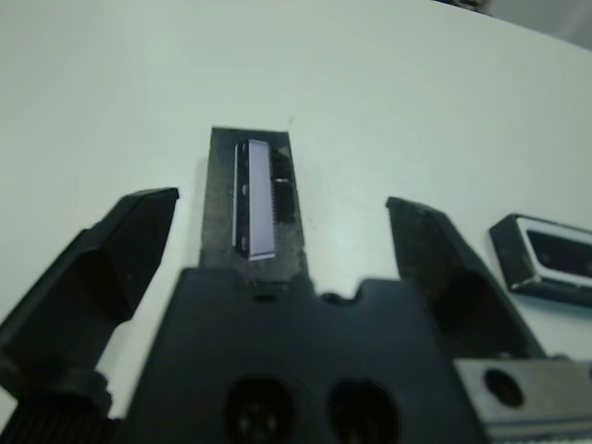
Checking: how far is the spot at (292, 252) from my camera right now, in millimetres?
about 152 mm
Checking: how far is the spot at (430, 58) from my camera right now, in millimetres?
about 370 mm
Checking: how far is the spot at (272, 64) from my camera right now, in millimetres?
about 315 mm
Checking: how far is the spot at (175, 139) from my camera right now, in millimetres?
about 233 mm
